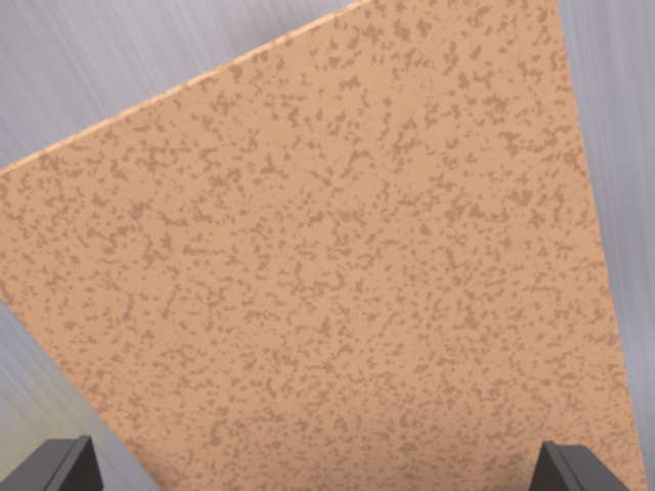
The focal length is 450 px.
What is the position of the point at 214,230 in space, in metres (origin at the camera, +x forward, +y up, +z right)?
(0.085, 0.003, -0.021)

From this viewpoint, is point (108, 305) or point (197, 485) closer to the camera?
point (108, 305)

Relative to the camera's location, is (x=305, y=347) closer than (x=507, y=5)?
No

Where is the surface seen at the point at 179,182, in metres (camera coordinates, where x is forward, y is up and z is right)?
(0.081, 0.011, -0.027)

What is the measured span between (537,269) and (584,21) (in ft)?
0.206

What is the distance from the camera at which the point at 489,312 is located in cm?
9.4

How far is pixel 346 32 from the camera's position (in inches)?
2.84

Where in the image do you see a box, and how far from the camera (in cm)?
[336,261], 8.8 cm

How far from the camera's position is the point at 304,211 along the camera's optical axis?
0.084m

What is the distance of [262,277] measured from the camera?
0.089 metres

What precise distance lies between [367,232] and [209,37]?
6.1 cm

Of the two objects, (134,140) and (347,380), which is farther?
(347,380)

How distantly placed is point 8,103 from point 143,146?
0.188ft

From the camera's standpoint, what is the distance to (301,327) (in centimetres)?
9.4

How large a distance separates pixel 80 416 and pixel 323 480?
8.8 centimetres

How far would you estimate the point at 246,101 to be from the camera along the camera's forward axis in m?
0.076

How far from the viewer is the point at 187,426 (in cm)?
10.4

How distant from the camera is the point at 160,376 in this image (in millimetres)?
98
